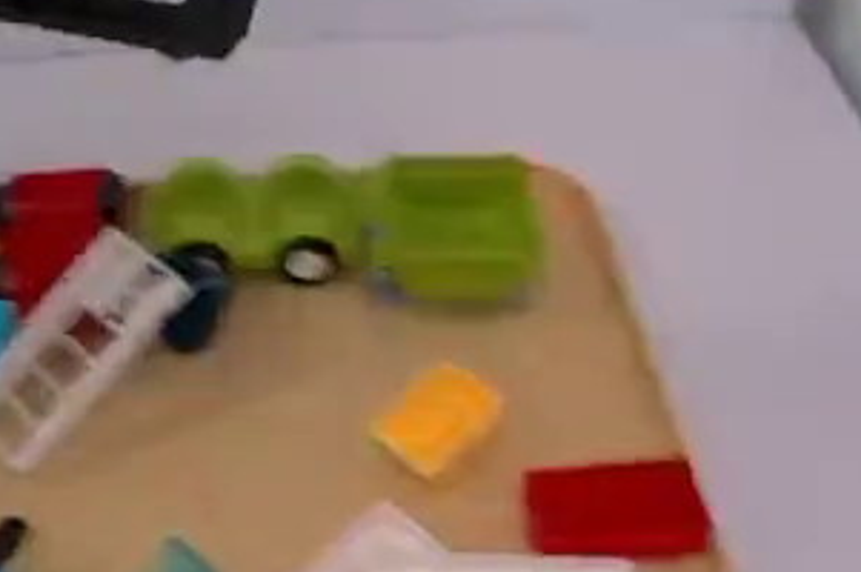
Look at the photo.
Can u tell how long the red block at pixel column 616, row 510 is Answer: ~6.7 cm
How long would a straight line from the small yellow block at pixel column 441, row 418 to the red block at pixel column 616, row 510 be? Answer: ~7.5 cm
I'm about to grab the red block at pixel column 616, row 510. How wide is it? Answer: ~3.6 cm
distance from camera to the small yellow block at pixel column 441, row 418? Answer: ~43.9 cm
